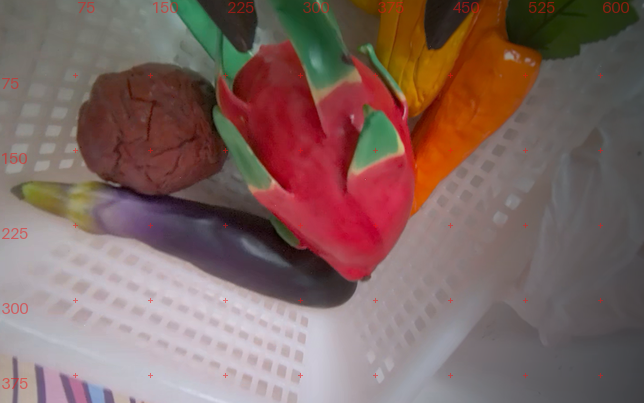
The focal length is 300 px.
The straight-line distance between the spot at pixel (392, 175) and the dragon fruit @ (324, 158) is 3 cm.
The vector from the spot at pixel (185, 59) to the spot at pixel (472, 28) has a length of 18 cm.
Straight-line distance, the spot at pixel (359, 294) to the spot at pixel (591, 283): 15 cm.
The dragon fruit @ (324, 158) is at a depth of 13 cm.
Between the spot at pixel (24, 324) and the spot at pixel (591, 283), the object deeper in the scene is the spot at pixel (24, 324).
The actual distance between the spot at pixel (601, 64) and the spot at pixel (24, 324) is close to 30 cm.
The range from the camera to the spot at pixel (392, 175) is 14 cm.
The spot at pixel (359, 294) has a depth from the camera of 24 cm.
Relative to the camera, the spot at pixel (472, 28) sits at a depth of 16 cm.
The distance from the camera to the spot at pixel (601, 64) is 14 cm.
